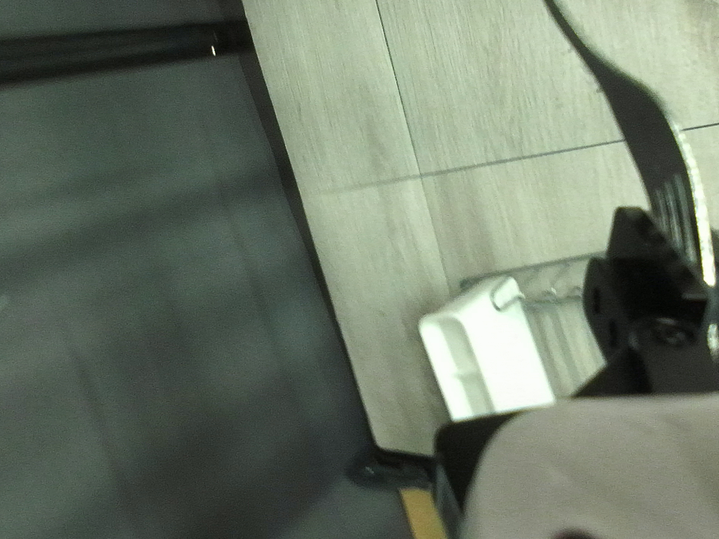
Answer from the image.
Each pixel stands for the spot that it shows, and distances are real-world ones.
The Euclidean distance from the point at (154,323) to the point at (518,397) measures 34 centimetres.
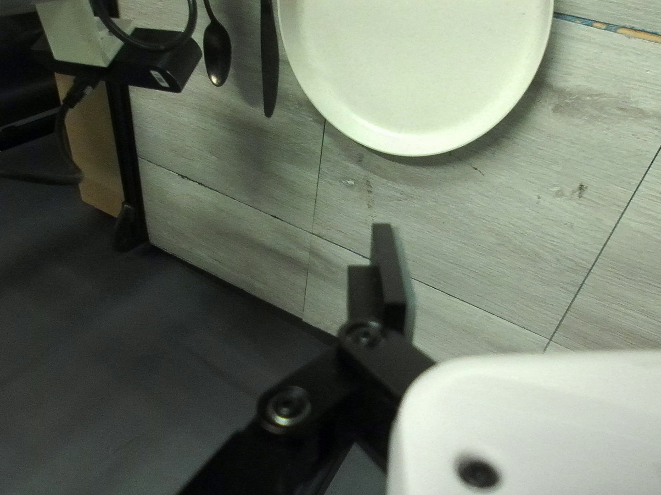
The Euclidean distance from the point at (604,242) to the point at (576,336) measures 12 centimetres.
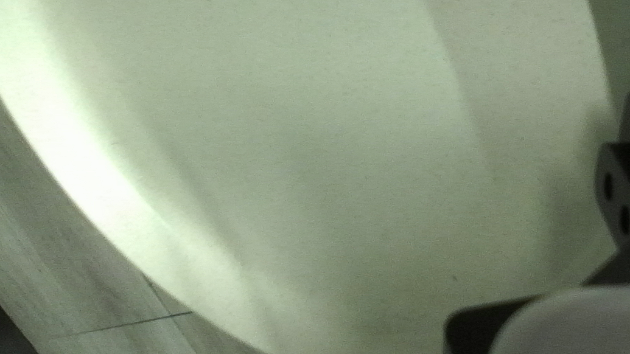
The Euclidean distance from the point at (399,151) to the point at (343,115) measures 2 centimetres.
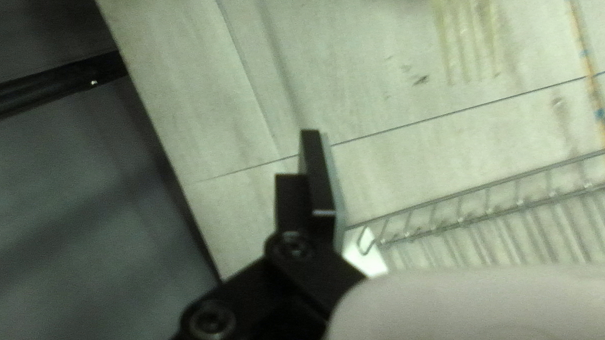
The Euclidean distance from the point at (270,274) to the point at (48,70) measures 64 centimetres.
